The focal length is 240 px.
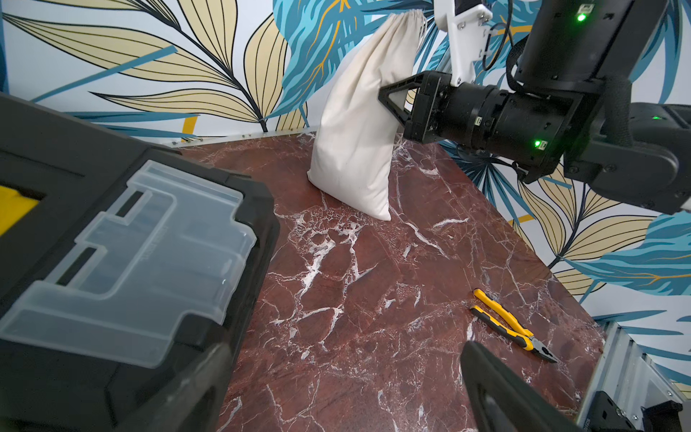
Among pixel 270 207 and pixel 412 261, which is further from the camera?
pixel 412 261

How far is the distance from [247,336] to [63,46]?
409 millimetres

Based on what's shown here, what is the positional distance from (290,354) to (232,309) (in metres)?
0.173

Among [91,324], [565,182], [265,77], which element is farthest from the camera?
[565,182]

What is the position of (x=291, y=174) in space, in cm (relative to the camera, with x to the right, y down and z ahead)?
(-10.9, -7.7, 49.3)

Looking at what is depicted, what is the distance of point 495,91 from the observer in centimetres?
24.2

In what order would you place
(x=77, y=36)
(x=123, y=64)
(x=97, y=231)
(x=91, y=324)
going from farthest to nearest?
1. (x=123, y=64)
2. (x=77, y=36)
3. (x=97, y=231)
4. (x=91, y=324)

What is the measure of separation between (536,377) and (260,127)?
0.707 metres

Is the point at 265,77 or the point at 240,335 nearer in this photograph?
the point at 240,335

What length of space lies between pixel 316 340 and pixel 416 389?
16.0cm

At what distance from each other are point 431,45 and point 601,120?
576mm

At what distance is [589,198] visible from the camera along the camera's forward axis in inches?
21.92

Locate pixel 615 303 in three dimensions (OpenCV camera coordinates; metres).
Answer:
(0.640, 0.197, 0.572)

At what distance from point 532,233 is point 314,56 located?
69.9 centimetres

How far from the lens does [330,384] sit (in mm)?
320

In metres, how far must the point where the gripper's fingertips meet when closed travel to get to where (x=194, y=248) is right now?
0.140

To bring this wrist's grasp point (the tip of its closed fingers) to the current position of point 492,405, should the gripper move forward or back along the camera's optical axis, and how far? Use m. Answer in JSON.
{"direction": "back", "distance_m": 0.017}

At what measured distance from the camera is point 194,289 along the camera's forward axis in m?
0.164

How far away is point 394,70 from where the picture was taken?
32.1 cm

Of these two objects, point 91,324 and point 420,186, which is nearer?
point 91,324

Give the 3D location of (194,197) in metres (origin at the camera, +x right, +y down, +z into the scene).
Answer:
(-0.123, -0.013, 0.198)

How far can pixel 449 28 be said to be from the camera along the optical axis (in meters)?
0.243

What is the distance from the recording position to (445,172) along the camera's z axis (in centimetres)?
68.3

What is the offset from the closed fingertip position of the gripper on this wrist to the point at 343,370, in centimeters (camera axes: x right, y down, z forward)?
(-0.3, 15.1, 23.8)

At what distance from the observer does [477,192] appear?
2.250 ft

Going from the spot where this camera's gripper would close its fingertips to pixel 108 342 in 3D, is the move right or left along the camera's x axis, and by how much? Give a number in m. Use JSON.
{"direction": "left", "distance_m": 0.133}

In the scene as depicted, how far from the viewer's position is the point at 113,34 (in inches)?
12.37
